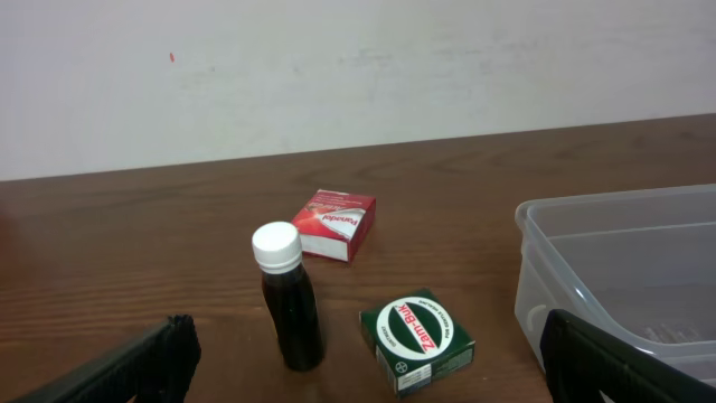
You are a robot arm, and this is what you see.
[INFO] the surface at (417,354) distance from viewpoint (cm): 24.5
[INFO] the surface at (684,77) range from camera (cm): 59.0
[INFO] the surface at (263,283) camera distance (cm): 23.4
[INFO] the surface at (536,102) depth from viewpoint (cm): 59.3
[INFO] the surface at (638,303) camera distance (cm): 29.7
[INFO] real distance the surface at (638,303) to the surface at (536,102) (cm): 39.1
[INFO] depth reading for the surface at (236,326) (cm): 30.8
[INFO] the surface at (62,367) observed depth (cm): 28.4
